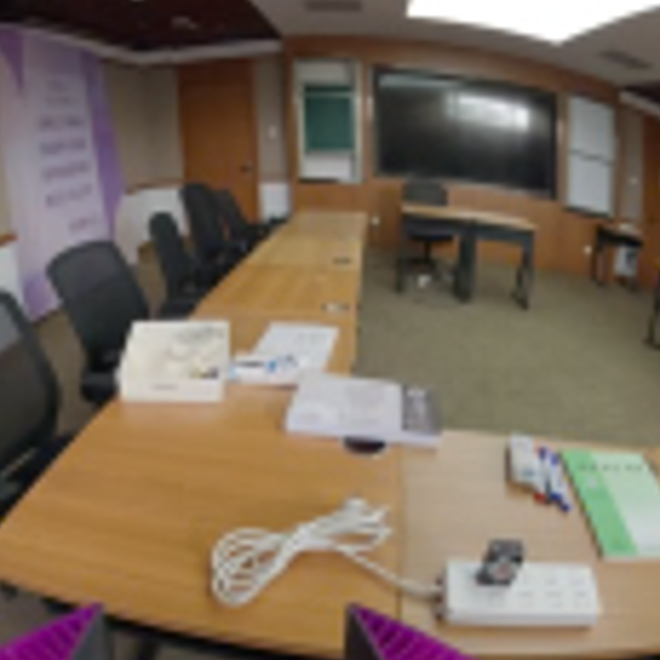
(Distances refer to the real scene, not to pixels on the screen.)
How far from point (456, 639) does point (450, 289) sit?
14.081 feet

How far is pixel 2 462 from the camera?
3.736 ft

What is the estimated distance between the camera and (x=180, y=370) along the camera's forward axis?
39.39 inches

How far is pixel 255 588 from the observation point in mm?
528

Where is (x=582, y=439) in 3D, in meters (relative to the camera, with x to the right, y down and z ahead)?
(1.331, 0.485, 2.317)

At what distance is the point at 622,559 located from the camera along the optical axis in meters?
0.613

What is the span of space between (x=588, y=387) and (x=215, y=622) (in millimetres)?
2995

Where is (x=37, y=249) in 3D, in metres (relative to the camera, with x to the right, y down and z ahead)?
(-2.160, -0.700, 3.333)

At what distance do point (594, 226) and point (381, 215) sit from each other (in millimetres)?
2800

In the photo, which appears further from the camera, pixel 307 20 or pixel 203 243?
pixel 307 20

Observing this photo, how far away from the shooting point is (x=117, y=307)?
71.22 inches

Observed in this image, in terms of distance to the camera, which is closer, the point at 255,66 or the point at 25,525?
the point at 25,525

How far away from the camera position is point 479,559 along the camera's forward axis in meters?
0.623

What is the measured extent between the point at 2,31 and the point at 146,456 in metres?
3.585

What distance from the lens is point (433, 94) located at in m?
5.338

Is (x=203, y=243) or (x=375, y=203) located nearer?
(x=203, y=243)

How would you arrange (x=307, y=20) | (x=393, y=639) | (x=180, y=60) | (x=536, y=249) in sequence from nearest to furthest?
(x=393, y=639), (x=307, y=20), (x=180, y=60), (x=536, y=249)

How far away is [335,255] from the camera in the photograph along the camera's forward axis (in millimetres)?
2320

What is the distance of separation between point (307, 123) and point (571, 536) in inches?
221.91

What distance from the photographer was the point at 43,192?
3361 mm

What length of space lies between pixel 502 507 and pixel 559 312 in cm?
406.1

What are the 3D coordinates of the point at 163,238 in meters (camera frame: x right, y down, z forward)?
(-0.755, -0.451, 2.247)

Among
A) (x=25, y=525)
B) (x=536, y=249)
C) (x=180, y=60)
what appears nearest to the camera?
(x=25, y=525)
